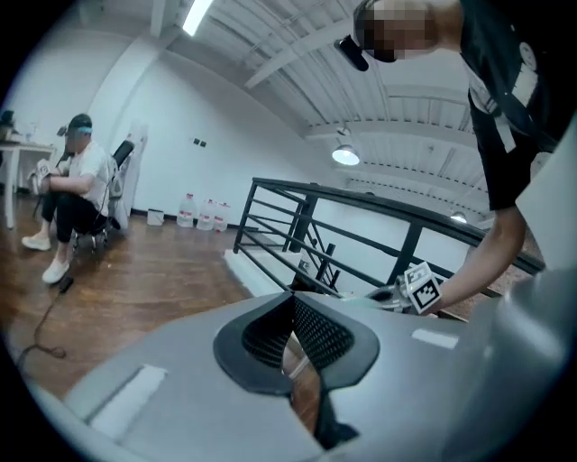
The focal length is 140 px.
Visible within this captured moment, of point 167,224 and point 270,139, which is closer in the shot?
point 167,224

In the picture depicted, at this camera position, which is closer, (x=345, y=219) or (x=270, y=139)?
(x=270, y=139)

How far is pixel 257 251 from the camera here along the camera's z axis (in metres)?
1.691

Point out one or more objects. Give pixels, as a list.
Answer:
- seated person [77, 189]

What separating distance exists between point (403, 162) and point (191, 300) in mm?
4586

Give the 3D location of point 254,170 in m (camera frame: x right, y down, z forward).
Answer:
(-0.671, -1.146, 2.483)

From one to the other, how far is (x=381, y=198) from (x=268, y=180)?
91.6 cm

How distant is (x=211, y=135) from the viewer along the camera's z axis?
5.737ft

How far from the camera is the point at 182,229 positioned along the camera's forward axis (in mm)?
1643

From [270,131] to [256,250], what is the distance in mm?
2318

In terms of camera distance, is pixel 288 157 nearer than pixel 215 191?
No

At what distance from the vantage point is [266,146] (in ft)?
8.043

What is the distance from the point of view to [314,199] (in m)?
2.070

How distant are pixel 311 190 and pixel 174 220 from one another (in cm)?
220.0

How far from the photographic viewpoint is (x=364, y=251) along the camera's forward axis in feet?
12.879

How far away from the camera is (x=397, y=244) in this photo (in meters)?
3.835

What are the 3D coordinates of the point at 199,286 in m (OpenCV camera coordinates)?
(-0.668, 0.430, 0.866)

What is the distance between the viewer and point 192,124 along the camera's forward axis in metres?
1.477
